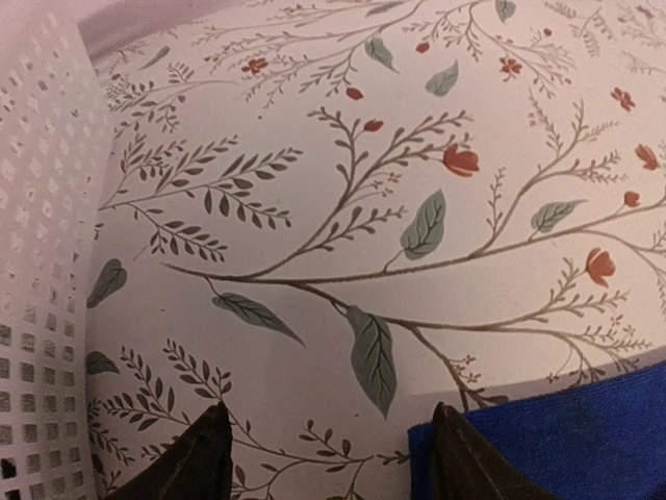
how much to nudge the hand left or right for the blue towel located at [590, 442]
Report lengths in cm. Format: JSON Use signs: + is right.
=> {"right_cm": 9.3}
